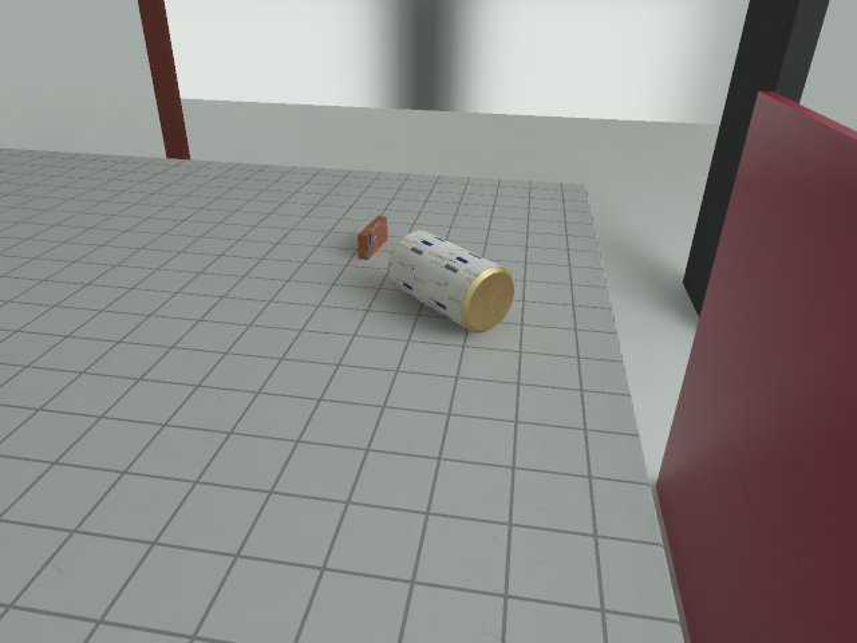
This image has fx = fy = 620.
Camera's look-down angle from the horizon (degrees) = 29
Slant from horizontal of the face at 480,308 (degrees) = 90
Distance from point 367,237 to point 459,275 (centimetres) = 19
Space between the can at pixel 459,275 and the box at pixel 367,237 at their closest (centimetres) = 9
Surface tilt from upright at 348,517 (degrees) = 90
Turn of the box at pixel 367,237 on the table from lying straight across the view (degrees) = 74
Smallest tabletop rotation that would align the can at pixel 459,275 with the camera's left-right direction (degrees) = 51
